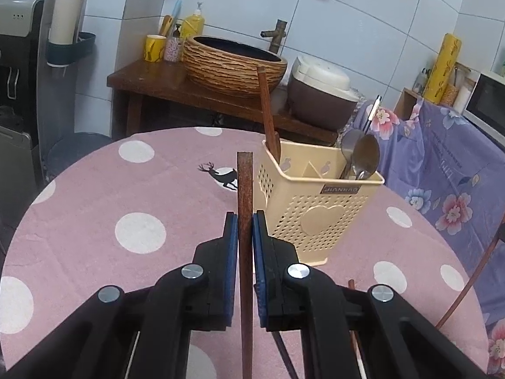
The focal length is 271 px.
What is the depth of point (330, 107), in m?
0.806
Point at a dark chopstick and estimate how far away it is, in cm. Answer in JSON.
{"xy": [287, 362], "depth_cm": 21.4}
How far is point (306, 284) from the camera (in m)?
0.069
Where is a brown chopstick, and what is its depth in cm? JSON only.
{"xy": [245, 190], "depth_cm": 12.0}
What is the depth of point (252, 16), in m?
1.117
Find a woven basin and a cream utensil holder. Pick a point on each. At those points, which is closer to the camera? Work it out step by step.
Woven basin: pixel (233, 66), depth ≈ 80.6 cm
Cream utensil holder: pixel (315, 203), depth ≈ 27.1 cm
Compare the depths: 27.1 < 80.6
Closer: cream utensil holder
